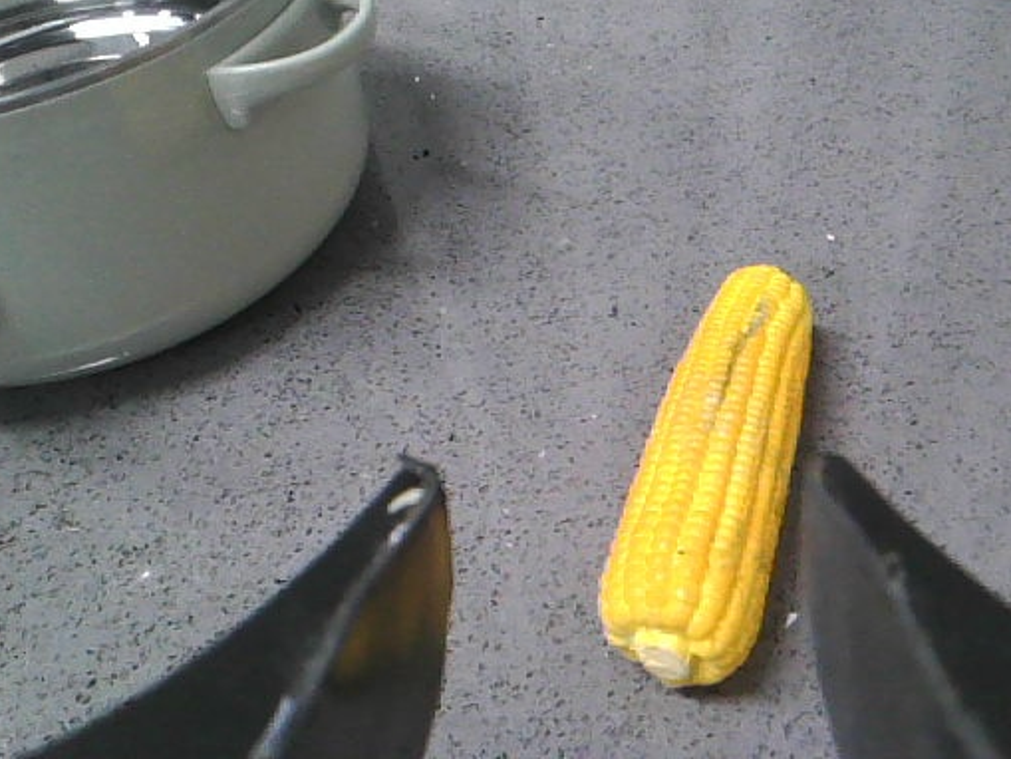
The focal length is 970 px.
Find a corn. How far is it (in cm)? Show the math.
Pixel: (716, 459)
Edge pixels: (642, 455), (788, 492)
Size in the image = √((788 − 642)² + (492 − 455)²) = 151 px
Real size ≈ 4.7 cm
Depth = focal length × real size ÷ size in the image = 970 × 4.7 ÷ 151 = 30.2 cm
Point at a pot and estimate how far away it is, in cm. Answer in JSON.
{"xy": [155, 183], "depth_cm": 33.3}
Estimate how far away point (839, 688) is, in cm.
9.9
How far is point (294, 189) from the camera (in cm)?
38.4
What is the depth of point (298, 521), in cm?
34.2
